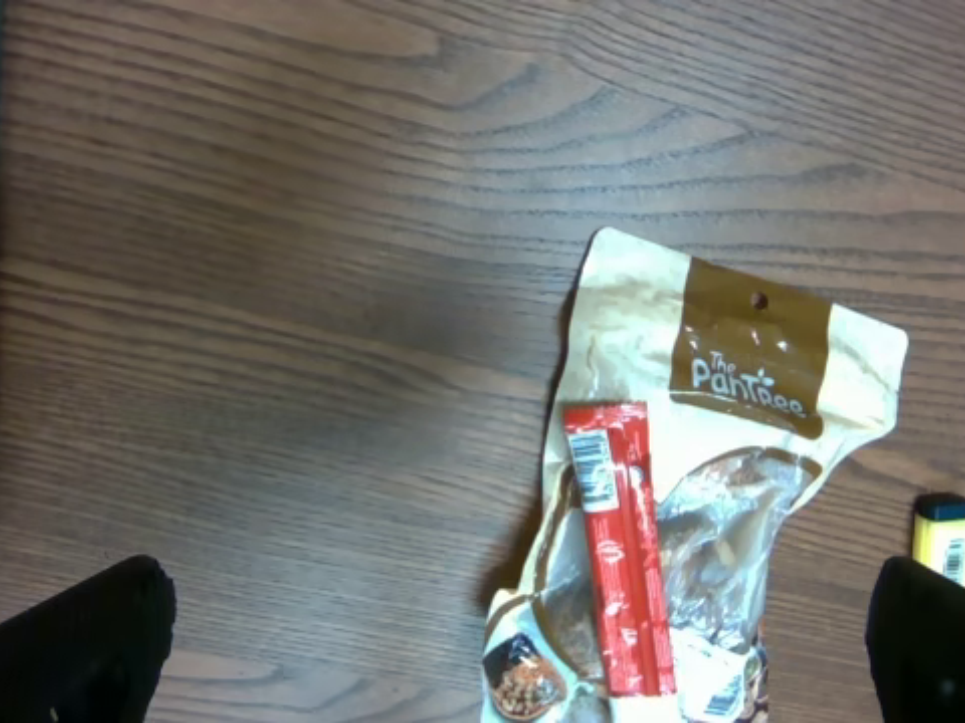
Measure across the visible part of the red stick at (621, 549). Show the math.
Real span ≈ 2.7 cm
Edges: (593, 553), (659, 545)
Span in the image = √((659 - 593)² + (553 - 545)²) = 66 px
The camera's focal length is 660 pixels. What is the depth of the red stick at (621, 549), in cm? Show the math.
Depth = focal length · real span / span in the image = 660 · 2.7 / 66 = 27.0 cm
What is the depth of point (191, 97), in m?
0.242
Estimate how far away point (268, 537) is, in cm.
28.6
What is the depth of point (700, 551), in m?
0.283
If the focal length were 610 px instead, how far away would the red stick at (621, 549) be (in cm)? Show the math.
Depth = focal length · real span / span in the image = 610 · 2.7 / 66 = 25.0 cm
